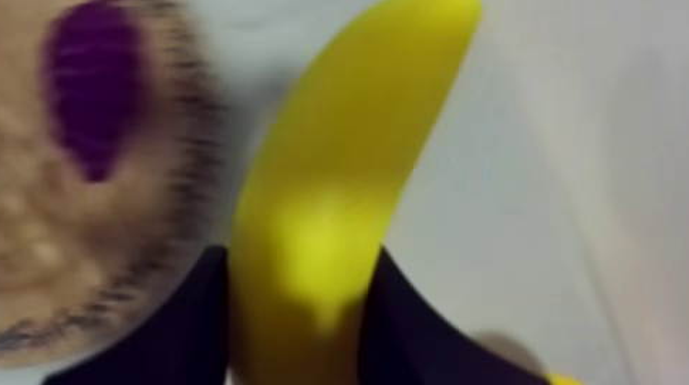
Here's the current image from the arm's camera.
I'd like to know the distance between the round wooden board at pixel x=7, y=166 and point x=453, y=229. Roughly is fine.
about 32 centimetres
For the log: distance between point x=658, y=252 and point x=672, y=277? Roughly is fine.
about 3 centimetres
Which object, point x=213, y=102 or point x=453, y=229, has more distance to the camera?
point x=453, y=229
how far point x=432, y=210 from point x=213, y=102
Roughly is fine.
about 18 centimetres
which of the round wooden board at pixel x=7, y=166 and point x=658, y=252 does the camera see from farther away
point x=658, y=252
